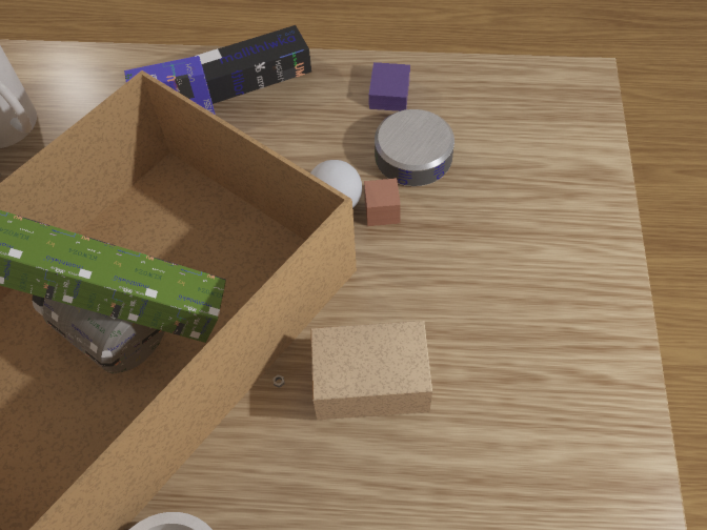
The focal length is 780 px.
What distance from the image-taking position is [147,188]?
0.839 meters

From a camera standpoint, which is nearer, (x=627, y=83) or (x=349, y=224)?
(x=349, y=224)

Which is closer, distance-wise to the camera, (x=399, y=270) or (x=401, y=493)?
(x=401, y=493)

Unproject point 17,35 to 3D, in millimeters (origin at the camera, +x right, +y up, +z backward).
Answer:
(-857, 587, -2022)

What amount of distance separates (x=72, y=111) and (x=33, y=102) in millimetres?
50

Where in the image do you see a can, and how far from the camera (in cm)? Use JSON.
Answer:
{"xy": [413, 147], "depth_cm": 81.5}

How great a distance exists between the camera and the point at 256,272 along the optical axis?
0.779 meters

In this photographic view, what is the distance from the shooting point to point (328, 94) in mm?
907

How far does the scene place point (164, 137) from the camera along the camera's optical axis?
843 millimetres

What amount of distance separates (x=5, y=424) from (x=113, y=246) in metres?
0.196

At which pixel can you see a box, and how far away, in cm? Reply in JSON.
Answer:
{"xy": [87, 273], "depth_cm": 63.6}

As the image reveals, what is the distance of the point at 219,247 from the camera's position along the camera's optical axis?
0.797m

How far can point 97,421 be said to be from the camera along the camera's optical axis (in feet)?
2.310

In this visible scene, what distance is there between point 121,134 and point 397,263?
0.304m

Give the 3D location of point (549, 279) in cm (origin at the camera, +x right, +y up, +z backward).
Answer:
(19.4, -1.4, -76.7)

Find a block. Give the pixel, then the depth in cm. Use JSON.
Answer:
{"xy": [382, 202], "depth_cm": 78.1}

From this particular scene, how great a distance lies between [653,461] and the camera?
668 millimetres

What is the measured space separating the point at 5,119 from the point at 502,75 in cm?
55.7

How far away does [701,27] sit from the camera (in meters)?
1.960

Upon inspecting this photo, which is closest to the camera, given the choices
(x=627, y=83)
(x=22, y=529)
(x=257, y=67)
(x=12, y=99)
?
(x=22, y=529)
